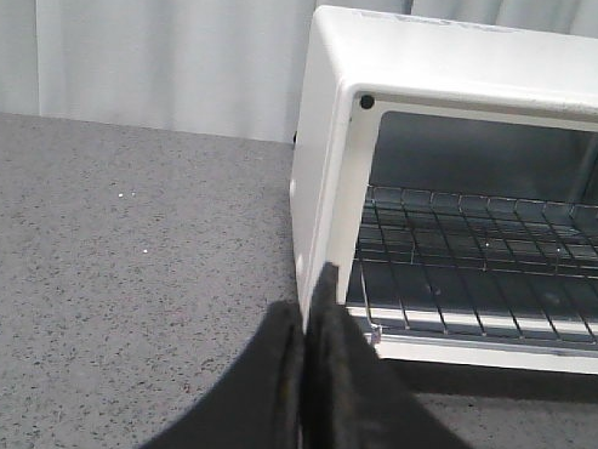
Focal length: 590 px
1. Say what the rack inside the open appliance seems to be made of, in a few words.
Thin metal wire.
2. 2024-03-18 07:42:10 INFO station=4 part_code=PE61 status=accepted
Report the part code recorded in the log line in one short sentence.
The part code recorded is PE61.
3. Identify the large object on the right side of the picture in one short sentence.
It is a white toaster oven with its front open.
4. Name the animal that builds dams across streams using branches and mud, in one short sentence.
The beaver builds dams from branches and mud.
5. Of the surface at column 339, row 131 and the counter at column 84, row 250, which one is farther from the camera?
The counter at column 84, row 250
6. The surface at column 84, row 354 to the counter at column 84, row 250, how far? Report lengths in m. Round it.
About 0.12 metres
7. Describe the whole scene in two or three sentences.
A white toaster oven stands on a speckled grey surface, with its front open and a dark wire rack showing inside. Behind it is a pale wall or panel with faint vertical lines. A blurry dark shape, probably part of the gripper, pokes in from the bottom of the view.
